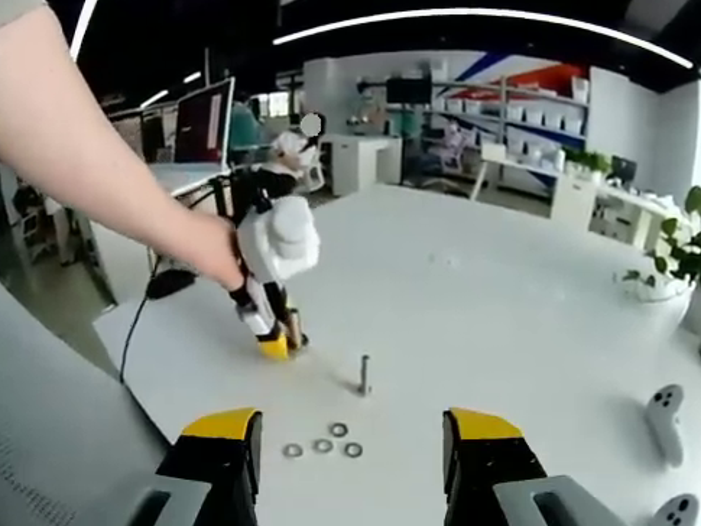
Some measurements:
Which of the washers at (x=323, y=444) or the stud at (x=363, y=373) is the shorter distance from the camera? washers
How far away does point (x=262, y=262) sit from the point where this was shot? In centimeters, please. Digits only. 27.3
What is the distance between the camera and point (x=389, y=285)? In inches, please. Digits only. 21.7
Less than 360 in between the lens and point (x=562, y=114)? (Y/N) Y
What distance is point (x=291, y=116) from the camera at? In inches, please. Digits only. 211.5
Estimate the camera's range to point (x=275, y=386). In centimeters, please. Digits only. 33.9
